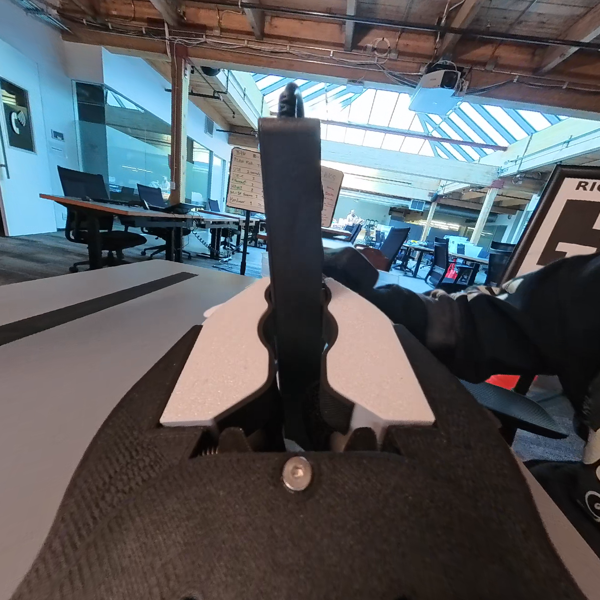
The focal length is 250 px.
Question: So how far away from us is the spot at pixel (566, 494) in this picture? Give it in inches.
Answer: approximately 9.8 in

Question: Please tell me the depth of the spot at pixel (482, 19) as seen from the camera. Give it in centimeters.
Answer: approximately 287.3 cm

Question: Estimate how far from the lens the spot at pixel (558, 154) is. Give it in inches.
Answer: approximately 173.4 in

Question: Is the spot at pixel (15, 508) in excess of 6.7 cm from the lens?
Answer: yes

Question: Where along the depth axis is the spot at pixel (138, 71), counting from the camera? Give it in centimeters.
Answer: approximately 454.0 cm

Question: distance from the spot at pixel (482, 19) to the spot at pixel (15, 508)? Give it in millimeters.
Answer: approximately 4856 mm

